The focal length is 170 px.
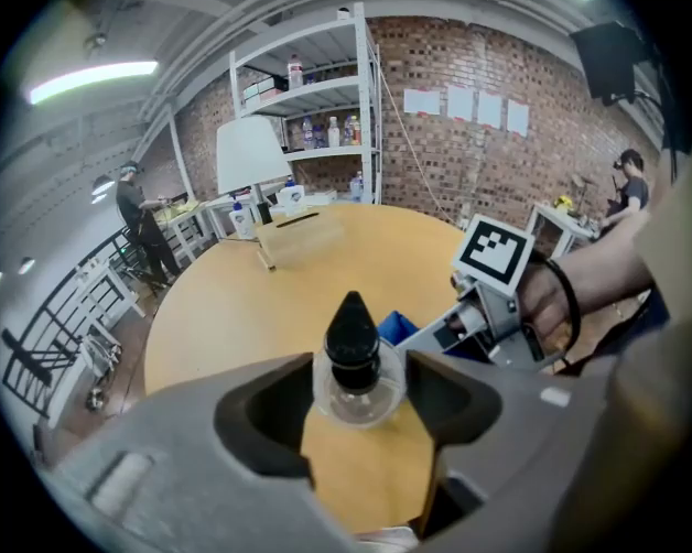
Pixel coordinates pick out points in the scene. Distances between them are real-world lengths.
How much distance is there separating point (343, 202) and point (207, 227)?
2911 millimetres

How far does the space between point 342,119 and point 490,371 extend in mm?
1764

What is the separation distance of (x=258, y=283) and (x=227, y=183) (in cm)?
26.5

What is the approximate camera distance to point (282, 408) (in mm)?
77

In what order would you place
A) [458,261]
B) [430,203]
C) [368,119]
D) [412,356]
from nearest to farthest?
[412,356], [458,261], [368,119], [430,203]

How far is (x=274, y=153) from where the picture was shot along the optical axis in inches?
13.78

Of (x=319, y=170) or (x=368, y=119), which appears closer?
(x=368, y=119)

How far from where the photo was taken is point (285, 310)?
1.012 feet

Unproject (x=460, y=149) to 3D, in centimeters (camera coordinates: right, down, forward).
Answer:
(94.9, -107.6, 100.2)

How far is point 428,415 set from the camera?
8.3 cm

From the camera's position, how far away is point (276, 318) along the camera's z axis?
294 millimetres

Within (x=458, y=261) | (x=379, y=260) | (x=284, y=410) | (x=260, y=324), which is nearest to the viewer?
(x=284, y=410)

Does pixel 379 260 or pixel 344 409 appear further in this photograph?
pixel 379 260

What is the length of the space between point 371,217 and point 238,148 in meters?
0.492

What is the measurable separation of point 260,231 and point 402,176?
1.416 m

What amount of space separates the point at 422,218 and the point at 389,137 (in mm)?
1100

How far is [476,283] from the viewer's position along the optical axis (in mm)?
121

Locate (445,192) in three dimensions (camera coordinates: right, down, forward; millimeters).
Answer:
(910, -777, 1273)

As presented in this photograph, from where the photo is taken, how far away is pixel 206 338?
10.31 inches

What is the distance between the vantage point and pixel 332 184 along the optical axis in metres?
1.566

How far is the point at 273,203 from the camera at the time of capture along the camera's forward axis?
1369mm

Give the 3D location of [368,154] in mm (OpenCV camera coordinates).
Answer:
(124, -702, 817)

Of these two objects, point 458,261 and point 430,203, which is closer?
point 458,261
